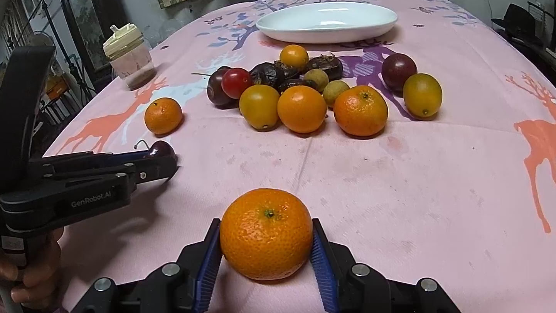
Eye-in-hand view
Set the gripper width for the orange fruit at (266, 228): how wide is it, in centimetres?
4.2 cm.
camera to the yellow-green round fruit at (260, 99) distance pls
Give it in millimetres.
193 mm.
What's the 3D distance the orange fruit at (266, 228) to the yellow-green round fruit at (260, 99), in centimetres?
12.6 cm.
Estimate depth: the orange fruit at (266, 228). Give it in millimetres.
95 mm.
